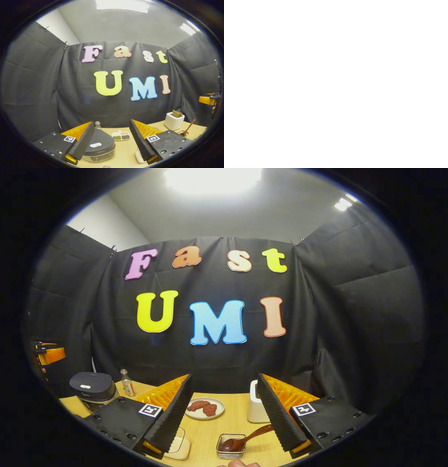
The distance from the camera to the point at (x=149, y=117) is 79.6 centimetres.
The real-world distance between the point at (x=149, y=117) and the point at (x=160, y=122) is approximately 17.8 centimetres.
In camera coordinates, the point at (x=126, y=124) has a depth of 78.6 centimetres.
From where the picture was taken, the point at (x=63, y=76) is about 82.6 centimetres away.
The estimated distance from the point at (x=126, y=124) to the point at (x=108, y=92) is 51.8 centimetres.
